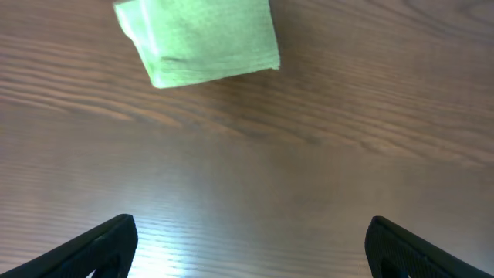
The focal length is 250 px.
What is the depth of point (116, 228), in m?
0.083
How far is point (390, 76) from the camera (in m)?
0.363
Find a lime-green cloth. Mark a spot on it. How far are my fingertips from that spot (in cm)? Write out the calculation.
Where the fingertips would meet: at (246, 228), depth ~ 9.5 cm
Lime-green cloth: at (204, 39), depth ~ 29.0 cm
Ahead = object depth - fingertip depth = 29.0 - 9.5 = 19.5 cm
Right of the fingertips ~ -5.0 cm
Down from the fingertips ~ -14.9 cm
Straight-line distance = sqrt(ahead**2 + right**2 + down**2) = sqrt(19.5**2 + (-5.0)**2 + (-14.9)**2) = 25.0 cm
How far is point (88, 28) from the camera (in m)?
0.306
